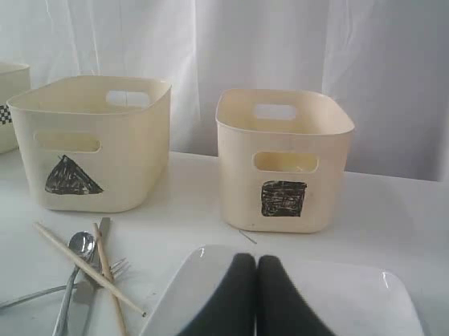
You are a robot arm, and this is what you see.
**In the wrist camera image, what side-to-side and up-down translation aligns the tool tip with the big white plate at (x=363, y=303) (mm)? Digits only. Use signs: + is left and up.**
[-117, -202]

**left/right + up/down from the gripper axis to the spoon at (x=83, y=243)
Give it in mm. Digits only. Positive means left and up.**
[211, -181]

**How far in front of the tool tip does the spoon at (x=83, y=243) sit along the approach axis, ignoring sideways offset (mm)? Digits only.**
336

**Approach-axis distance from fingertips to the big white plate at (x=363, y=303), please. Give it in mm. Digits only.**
243

